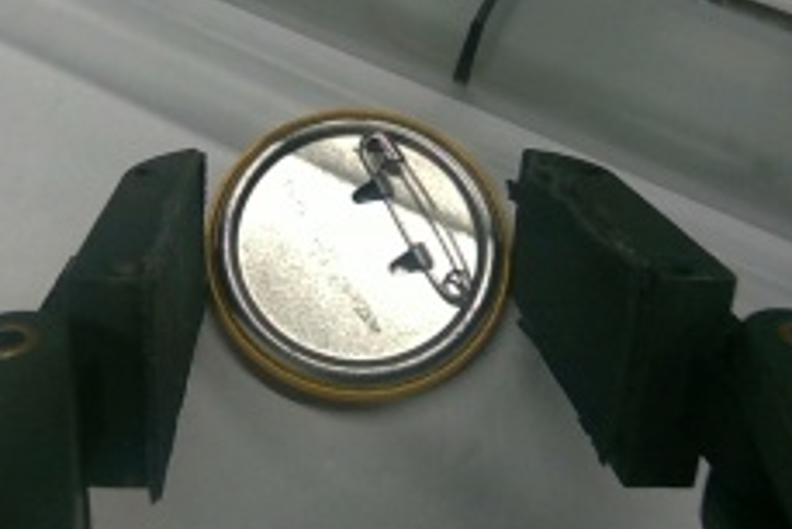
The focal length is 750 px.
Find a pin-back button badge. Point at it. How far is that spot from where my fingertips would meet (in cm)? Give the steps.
Where the fingertips would meet: pixel (351, 222), depth ≈ 11.2 cm
Pin-back button badge: pixel (357, 257), depth ≈ 9.6 cm
Ahead = object depth − fingertip depth = 9.6 − 11.2 = -1.6 cm
Right of the fingertips ≈ 0.0 cm
Down from the fingertips ≈ 0.3 cm
Total distance = √(ahead² + right² + down²) = √((-1.6)² + 0.0² + 0.3²) = 1.6 cm
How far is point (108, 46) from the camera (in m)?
0.13
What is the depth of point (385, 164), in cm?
10.1
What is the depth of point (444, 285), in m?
0.09
